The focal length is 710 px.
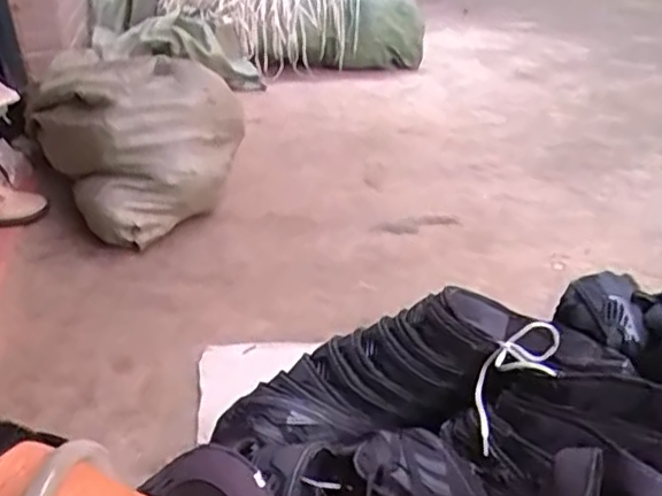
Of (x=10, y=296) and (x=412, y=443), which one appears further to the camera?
(x=10, y=296)

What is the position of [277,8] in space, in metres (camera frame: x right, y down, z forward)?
(-0.209, -0.934, 2.761)

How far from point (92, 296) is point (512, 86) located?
1950 millimetres

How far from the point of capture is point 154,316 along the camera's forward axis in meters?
1.28

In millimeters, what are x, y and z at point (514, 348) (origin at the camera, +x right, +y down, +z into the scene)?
(202, 111, 791)

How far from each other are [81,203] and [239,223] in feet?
1.15

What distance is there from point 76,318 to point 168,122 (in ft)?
1.40

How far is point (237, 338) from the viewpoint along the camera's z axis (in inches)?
48.86

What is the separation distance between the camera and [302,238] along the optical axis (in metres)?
1.66

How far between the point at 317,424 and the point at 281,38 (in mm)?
2171

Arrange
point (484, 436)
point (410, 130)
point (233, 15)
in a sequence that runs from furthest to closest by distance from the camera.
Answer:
point (233, 15) > point (410, 130) > point (484, 436)

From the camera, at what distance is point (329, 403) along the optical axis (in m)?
0.85

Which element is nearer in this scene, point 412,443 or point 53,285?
point 412,443

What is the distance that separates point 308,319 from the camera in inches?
49.53

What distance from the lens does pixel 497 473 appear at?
71.8 centimetres

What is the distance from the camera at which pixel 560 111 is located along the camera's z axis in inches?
97.45

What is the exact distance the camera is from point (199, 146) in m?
1.48

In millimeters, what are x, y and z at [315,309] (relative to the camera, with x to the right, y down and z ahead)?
(-28, 111, 1281)

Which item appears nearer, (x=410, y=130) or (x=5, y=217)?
(x=5, y=217)

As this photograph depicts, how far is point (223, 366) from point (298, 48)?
1930mm

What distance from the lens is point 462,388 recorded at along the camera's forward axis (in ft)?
2.69

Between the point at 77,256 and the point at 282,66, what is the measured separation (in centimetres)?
147.1

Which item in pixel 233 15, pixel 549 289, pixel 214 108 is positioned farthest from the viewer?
pixel 233 15
